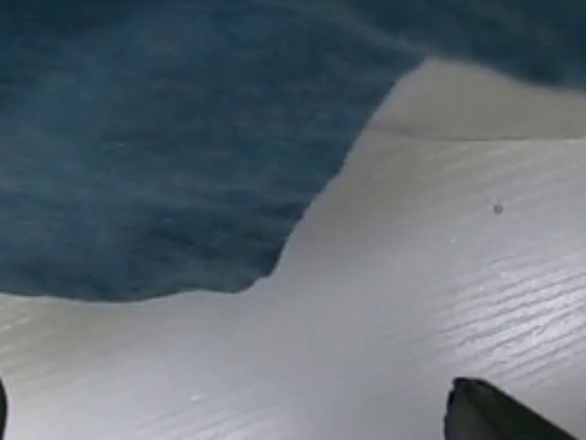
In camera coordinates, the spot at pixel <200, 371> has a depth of 9.0 in.
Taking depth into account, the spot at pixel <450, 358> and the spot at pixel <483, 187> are 1.8 in apart.
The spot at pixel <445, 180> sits 9.2 in from the camera.
